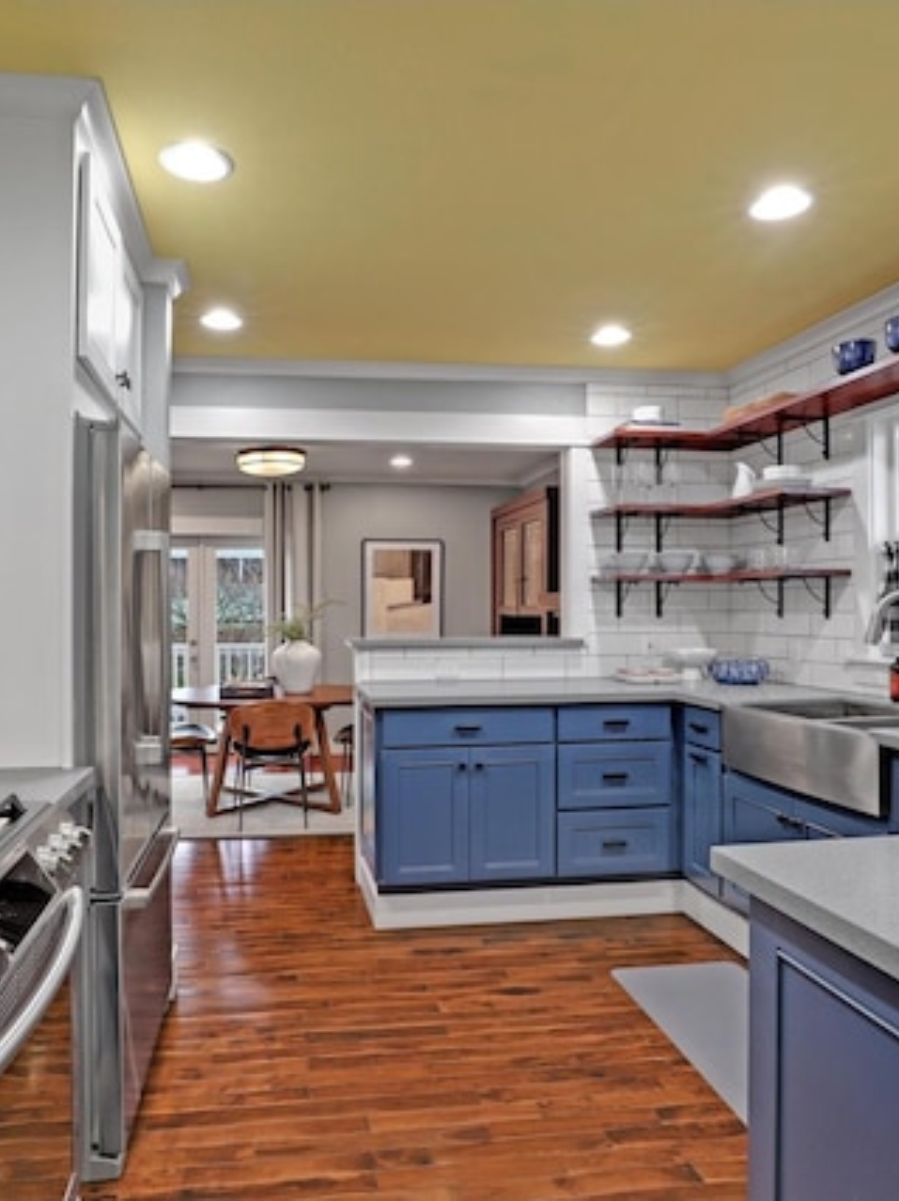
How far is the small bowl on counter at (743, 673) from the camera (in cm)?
374.5
